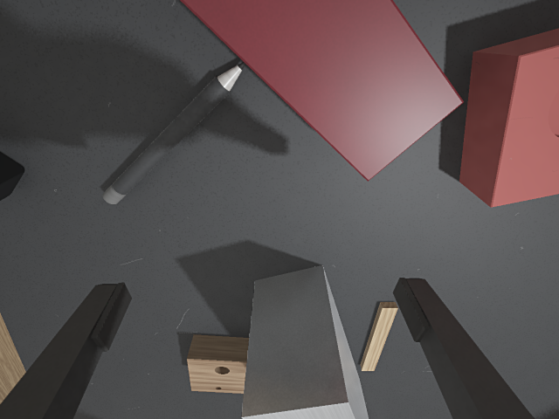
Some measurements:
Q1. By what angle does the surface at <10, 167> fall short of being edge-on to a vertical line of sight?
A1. About 0 degrees.

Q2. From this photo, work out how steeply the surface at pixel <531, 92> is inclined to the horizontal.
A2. About 0 degrees.

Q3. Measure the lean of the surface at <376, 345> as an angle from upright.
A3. About 89 degrees.

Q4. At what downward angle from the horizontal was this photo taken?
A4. About 57 degrees.

